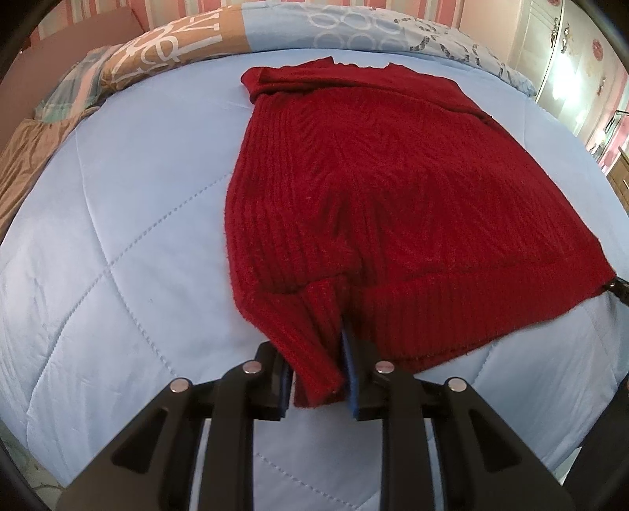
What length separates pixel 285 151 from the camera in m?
0.197

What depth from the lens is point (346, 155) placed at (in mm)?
194

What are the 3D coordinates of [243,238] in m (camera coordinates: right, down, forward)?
(-0.042, -0.012, 0.139)

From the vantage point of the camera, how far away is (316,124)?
22.6 cm

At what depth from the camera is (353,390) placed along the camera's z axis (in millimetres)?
75

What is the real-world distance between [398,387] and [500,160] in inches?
11.96

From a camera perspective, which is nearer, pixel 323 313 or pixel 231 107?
pixel 323 313

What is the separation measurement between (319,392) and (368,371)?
0.022 metres

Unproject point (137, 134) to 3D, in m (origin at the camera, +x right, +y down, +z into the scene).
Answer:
(-0.274, -0.191, 0.263)

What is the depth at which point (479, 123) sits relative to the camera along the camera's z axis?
278 mm

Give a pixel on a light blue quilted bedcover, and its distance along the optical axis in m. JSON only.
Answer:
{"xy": [118, 236], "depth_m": 0.159}

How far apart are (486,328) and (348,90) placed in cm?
31.9

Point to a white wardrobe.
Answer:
[569,67]

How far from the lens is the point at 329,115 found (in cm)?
24.0

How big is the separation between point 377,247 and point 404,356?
0.067m

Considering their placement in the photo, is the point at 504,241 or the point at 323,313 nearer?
the point at 323,313

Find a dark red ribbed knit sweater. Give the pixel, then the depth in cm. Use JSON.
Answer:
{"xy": [374, 184], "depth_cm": 16.6}

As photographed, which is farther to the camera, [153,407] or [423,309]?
[423,309]

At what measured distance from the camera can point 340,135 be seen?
21.5 cm

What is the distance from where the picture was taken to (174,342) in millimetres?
122
